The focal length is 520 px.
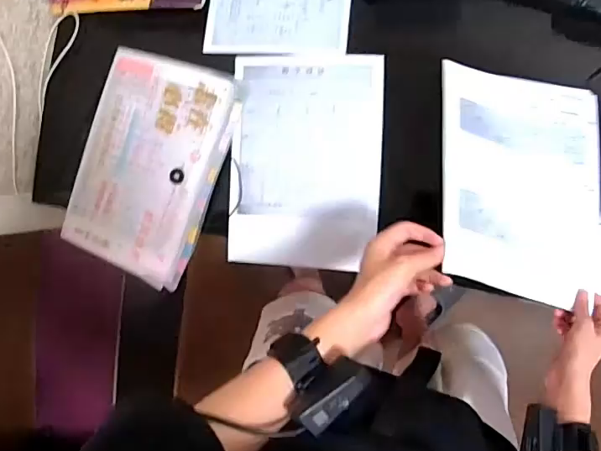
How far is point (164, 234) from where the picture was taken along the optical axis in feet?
2.43

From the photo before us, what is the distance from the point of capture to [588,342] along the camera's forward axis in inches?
19.30

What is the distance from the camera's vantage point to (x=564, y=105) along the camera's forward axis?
0.61 meters

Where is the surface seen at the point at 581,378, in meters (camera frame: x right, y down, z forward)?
(0.301, 0.151, 0.470)

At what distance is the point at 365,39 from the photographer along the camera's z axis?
4.242ft

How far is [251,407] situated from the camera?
0.41m

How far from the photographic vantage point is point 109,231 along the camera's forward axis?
76.8 centimetres

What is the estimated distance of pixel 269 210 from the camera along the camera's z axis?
72.9 centimetres

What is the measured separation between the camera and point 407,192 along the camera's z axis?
1373 millimetres

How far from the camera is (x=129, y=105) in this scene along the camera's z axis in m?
0.75

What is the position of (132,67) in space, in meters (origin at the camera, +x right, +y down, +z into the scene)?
(-0.253, -0.250, 0.743)

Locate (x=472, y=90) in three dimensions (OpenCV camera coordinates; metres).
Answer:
(0.218, -0.175, 0.616)
